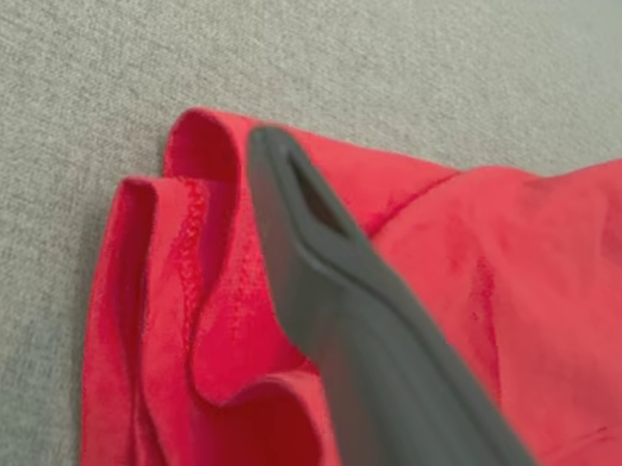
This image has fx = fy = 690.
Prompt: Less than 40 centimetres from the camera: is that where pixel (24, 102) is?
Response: Yep

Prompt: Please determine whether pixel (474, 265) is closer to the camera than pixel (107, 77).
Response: Nope

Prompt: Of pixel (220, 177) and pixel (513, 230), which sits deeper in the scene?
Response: Pixel (513, 230)

